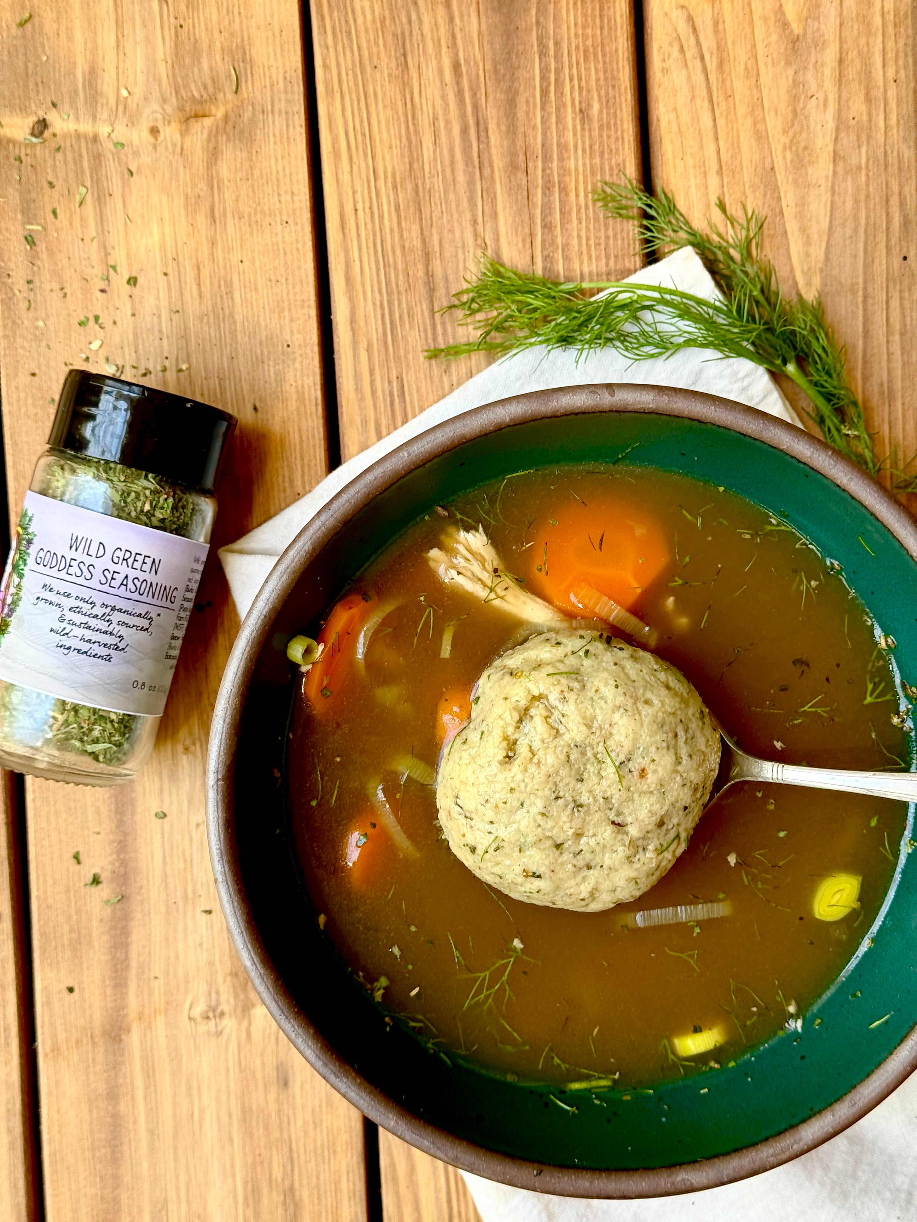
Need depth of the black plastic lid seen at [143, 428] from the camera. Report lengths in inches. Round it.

about 13 in

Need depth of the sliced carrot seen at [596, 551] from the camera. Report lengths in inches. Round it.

about 13 in

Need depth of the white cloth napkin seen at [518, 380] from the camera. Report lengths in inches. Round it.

about 14 in

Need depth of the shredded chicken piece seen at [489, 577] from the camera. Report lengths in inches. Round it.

about 13 in

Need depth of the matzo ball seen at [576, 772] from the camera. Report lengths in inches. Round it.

about 12 in

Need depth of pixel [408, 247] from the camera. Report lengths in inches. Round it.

about 14 in

